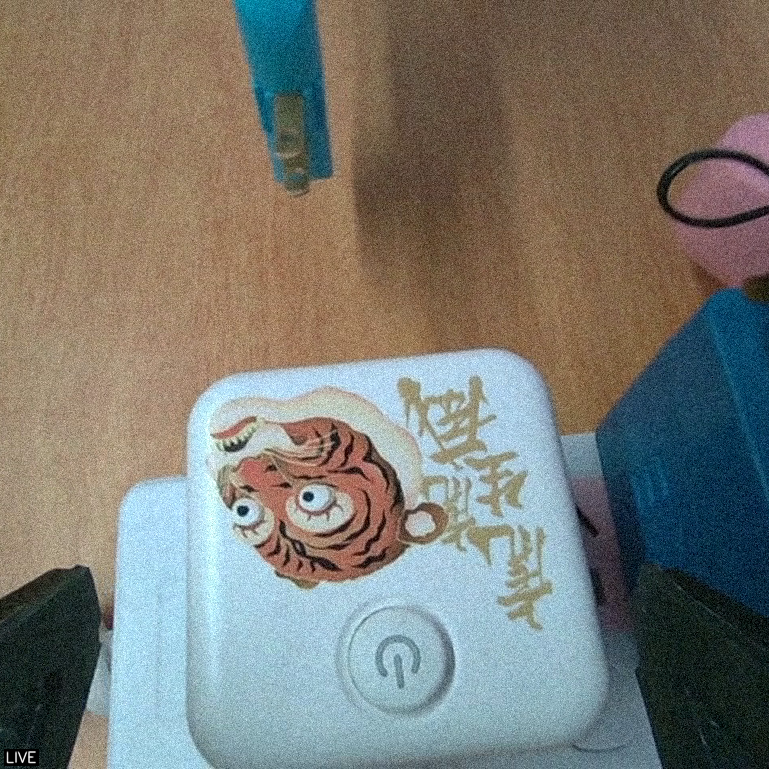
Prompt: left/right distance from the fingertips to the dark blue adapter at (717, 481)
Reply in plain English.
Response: 0.056 m to the right, approximately.

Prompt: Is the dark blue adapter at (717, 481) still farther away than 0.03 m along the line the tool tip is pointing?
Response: no

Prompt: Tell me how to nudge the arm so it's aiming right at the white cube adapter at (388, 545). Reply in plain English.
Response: Move the gripper 0.003 m to the right and 0.014 m up.

